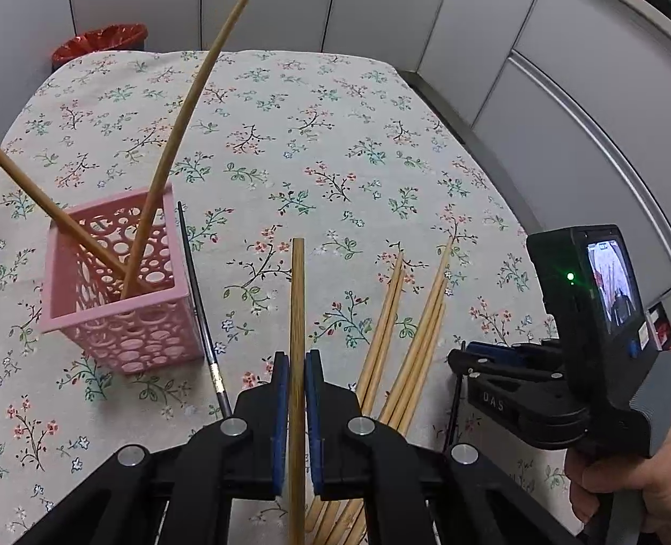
For this image, determine the depth of the spot at (158, 247). Use centimetres. Format: JSON
Answer: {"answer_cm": 19.3}
Which is further off, the spot at (204, 77) or the spot at (172, 118)? Format: JSON
Answer: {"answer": "spot at (172, 118)"}
Calculate the distance from the spot at (34, 306) to the spot at (508, 249). Use centimetres. Format: JSON
Answer: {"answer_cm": 47.2}
How distant is the spot at (446, 96) from the spot at (204, 77) in centimetres? Format: JSON
Answer: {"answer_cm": 112.4}
From where this photo was taken, how far away is the spot at (201, 226) in centimetres? Format: JSON
Answer: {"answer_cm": 26.8}
how far away is the spot at (446, 96) from the camera in this shot
Use centimetres. Format: JSON
Answer: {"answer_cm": 100.9}
What's the distance to the spot at (34, 306) from the camera position in centimetres? Format: JSON
Answer: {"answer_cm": 18.9}
